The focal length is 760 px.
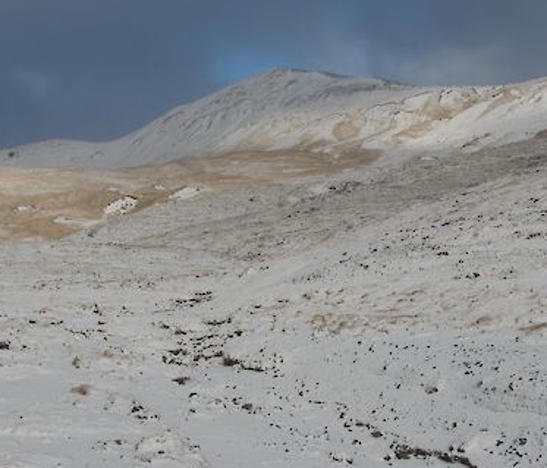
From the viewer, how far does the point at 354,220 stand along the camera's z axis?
206ft

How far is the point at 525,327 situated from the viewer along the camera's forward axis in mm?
28465

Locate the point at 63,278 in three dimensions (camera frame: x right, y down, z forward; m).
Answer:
(-14.18, 2.99, 52.02)

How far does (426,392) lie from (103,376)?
11.1 m

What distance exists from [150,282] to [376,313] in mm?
21195

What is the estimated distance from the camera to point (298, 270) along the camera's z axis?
152 feet

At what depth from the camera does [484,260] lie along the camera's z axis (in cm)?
3798

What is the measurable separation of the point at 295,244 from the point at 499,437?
38.0 metres

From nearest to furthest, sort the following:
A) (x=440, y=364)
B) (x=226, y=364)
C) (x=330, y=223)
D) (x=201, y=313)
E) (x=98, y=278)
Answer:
(x=440, y=364)
(x=226, y=364)
(x=201, y=313)
(x=98, y=278)
(x=330, y=223)

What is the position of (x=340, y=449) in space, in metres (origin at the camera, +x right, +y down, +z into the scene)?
(1.85, 5.92, 20.80)

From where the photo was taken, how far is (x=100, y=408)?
22.6 meters

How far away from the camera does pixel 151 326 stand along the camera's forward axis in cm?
3815

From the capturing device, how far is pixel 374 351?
29410 millimetres

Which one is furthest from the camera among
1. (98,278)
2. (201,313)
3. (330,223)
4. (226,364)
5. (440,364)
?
(330,223)

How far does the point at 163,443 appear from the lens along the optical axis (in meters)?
19.3

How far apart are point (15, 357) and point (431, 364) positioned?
1470 centimetres

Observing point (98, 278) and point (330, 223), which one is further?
point (330, 223)

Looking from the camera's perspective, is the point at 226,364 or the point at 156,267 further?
the point at 156,267

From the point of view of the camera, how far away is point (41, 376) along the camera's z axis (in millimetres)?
25446

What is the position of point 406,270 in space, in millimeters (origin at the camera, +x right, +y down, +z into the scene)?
(6919, 1905, 39203)

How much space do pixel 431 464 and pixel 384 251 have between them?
25.1 metres

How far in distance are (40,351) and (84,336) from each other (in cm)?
393

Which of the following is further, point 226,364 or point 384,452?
point 226,364
